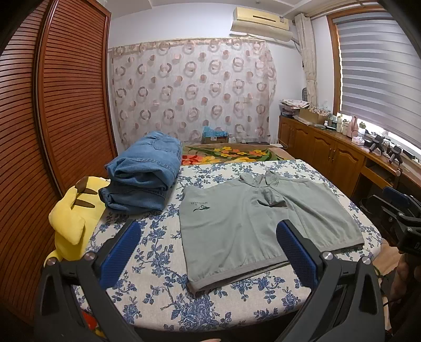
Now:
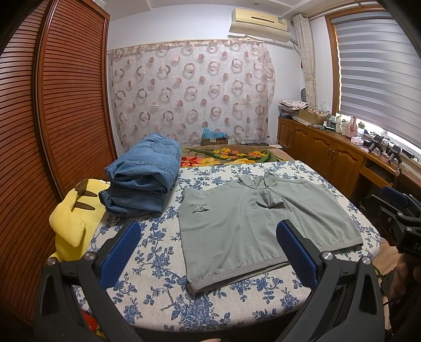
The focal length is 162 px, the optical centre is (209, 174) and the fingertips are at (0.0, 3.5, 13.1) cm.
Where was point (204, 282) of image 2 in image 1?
[205, 281]
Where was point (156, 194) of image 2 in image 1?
[156, 192]
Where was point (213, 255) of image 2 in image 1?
[214, 254]
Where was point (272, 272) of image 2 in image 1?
[274, 271]
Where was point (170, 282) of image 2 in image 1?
[171, 281]
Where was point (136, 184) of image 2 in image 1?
[136, 181]
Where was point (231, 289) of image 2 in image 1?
[232, 288]
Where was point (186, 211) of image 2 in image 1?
[187, 209]
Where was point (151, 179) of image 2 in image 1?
[151, 176]
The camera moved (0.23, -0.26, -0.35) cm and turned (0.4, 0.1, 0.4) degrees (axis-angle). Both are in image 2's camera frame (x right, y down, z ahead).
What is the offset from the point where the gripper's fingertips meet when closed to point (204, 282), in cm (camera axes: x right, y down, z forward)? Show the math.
Same point in image 1: (205, 281)
Lens distortion: too large to triangulate
Depth by eye ~ 19.0 cm
Right of the camera ~ -0.7 cm
Down from the camera ~ 15.2 cm
Offset = (right, down, depth) - fingertips = (-0.7, 15.2, 19.0) - (0.0, 3.5, 13.1) = (-0.7, 11.7, 5.9) cm
Between the fingers? no
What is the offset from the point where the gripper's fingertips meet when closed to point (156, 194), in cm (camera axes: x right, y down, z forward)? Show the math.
Same point in image 1: (156, 192)
Lens distortion: small
Without the rotation = (156, 192) rotated by (-0.4, -0.1, -0.4) degrees = (156, 194)
Parallax in x = 156 - 156 = 0 px, too small to triangulate
Depth by eye ~ 35.4 cm
Right of the camera ~ -12.0 cm
Down from the camera ~ 4.6 cm
Offset = (right, down, depth) - fingertips = (-12.0, 4.6, 35.4) - (0.0, 3.5, 13.1) = (-12.0, 1.1, 22.3) cm
Between the fingers? no
